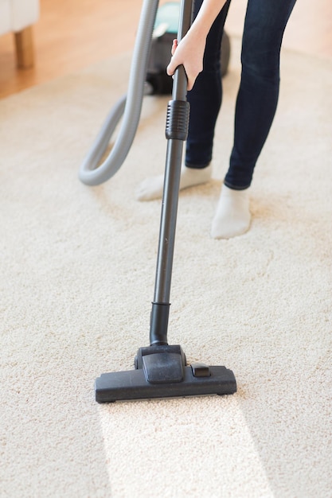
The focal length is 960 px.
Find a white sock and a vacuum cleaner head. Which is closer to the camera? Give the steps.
White sock: pixel (185, 182), depth ≈ 263.0 cm
Vacuum cleaner head: pixel (163, 378), depth ≈ 184.8 cm
Comparison: 184.8 < 263.0
Closer: vacuum cleaner head
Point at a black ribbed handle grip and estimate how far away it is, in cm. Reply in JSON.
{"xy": [177, 120], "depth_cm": 191.3}
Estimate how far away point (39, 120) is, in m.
3.04
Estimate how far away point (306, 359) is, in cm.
203.5
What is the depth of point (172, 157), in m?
1.92
